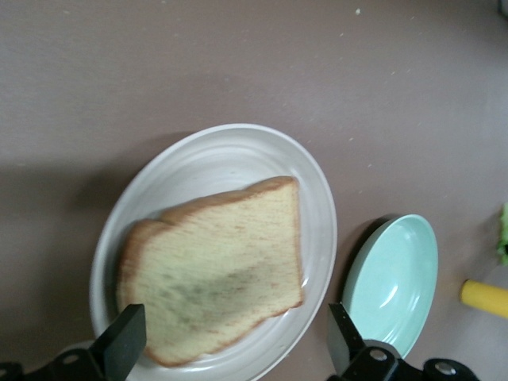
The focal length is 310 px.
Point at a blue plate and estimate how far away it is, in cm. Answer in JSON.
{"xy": [390, 283], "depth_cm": 40.3}
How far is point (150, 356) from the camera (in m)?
0.189
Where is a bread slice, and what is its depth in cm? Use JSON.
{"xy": [212, 269], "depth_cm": 20.8}
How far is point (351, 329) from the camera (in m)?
0.123
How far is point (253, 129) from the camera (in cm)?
21.4
